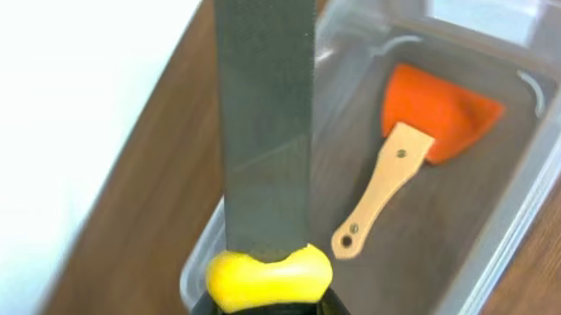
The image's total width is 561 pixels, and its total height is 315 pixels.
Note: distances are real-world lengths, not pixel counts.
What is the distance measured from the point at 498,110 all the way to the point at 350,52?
5.22 inches

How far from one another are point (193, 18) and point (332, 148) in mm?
247

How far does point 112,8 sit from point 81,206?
0.773 ft

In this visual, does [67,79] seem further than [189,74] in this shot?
No

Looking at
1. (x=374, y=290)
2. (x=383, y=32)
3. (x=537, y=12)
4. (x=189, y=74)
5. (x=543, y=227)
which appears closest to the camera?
(x=537, y=12)

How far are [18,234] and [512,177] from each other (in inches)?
19.20

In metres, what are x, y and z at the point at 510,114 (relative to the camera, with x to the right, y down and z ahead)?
(0.193, -0.036, 0.346)

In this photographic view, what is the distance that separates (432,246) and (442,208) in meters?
0.033

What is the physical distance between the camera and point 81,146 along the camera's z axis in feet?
1.487

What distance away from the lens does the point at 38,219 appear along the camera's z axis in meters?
0.449

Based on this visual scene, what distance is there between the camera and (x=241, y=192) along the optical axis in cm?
7.8

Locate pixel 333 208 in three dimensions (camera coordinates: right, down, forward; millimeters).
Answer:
(50, 48, 387)

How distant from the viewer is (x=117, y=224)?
48.2 cm

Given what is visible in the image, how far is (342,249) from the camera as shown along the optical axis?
358mm

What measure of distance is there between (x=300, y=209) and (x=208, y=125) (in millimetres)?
390

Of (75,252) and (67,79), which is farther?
(75,252)

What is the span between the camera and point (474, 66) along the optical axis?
1.195 feet

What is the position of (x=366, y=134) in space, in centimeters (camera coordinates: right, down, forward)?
(8.1, -2.1, 38.9)

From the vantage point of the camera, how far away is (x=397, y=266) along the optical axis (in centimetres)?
35.6

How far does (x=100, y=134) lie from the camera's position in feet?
1.534

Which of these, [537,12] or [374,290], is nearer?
[537,12]

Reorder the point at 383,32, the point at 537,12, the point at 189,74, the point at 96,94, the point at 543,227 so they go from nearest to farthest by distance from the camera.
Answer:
the point at 537,12, the point at 543,227, the point at 383,32, the point at 96,94, the point at 189,74

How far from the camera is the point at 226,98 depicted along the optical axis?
7.1 centimetres
